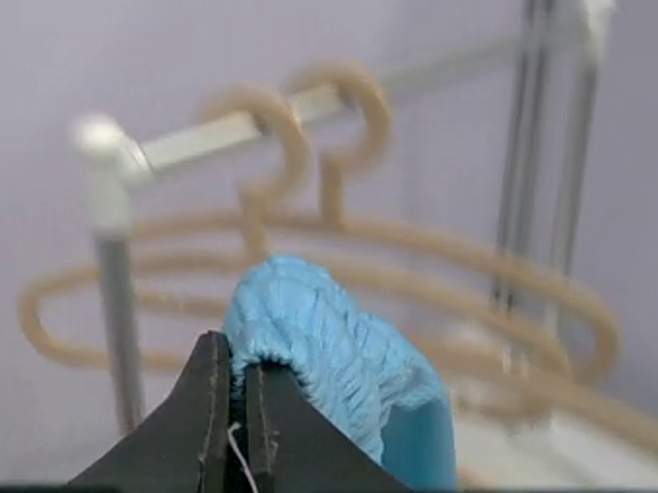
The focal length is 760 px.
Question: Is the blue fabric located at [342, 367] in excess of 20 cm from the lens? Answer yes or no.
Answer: No

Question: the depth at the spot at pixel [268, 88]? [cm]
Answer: 82.7 cm

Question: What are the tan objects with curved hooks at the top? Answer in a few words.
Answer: Clothes hangers

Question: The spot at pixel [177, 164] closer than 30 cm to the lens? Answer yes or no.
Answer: No

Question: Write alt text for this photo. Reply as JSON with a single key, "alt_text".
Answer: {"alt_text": "A dark gripper holding a bunched light blue cloth in front of tan hangers on a white rack"}

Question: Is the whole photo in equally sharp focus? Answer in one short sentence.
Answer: No, the cloth in front is fairly clear while the hangers and rack behind it are blurry.

